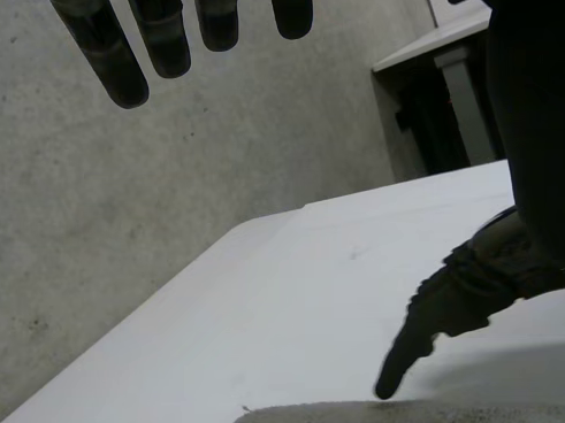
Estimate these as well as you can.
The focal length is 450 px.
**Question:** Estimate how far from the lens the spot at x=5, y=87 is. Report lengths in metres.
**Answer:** Close to 0.656 metres.

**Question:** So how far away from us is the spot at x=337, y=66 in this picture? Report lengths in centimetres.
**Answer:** The spot at x=337, y=66 sits about 147.7 centimetres away.

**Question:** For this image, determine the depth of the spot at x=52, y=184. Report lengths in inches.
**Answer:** The spot at x=52, y=184 sits about 26.9 inches away.

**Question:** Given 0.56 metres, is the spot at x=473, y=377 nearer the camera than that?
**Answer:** yes

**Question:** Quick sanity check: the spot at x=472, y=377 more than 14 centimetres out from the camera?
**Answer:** yes

